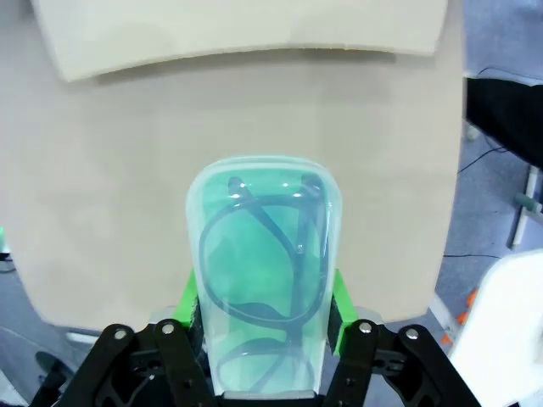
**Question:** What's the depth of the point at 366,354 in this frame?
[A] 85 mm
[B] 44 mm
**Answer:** [A] 85 mm

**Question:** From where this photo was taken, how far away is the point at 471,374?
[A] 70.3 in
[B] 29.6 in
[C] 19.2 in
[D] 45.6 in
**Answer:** [C] 19.2 in

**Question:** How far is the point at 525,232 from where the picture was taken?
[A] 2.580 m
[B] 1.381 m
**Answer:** [B] 1.381 m

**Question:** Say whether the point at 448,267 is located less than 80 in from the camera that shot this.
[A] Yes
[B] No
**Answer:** [A] Yes

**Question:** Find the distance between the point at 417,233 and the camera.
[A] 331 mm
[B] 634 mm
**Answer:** [A] 331 mm

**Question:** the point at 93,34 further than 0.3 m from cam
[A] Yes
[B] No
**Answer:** [B] No

